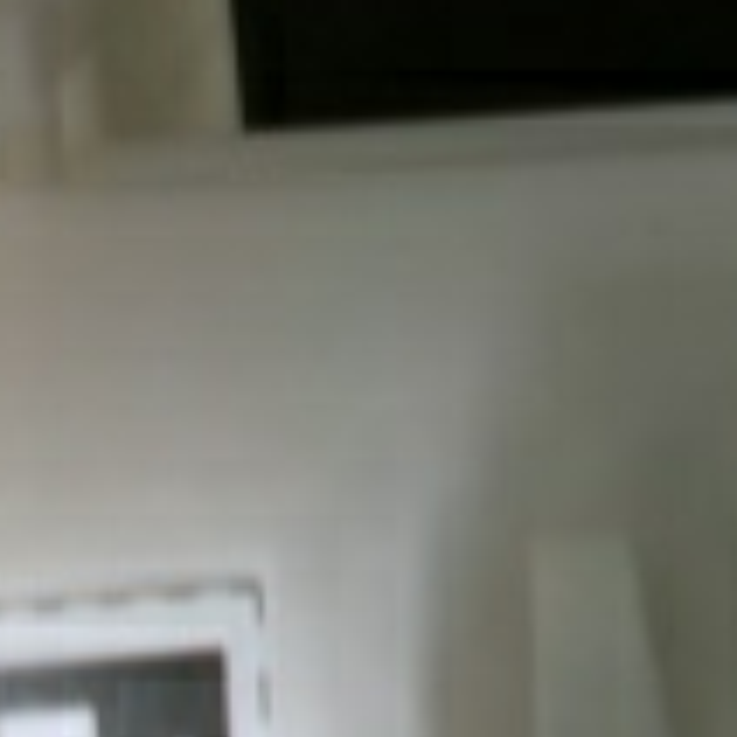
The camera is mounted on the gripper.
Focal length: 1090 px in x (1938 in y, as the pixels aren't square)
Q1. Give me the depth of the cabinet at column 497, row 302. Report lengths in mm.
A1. 76 millimeters.

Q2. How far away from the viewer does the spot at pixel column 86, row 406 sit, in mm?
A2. 80 millimeters.

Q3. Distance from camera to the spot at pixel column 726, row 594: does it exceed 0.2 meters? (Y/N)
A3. N.

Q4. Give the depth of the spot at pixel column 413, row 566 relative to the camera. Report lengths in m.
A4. 0.08 meters.

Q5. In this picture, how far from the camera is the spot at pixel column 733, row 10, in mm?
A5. 128 millimeters.

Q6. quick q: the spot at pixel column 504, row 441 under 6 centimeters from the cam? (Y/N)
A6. N.

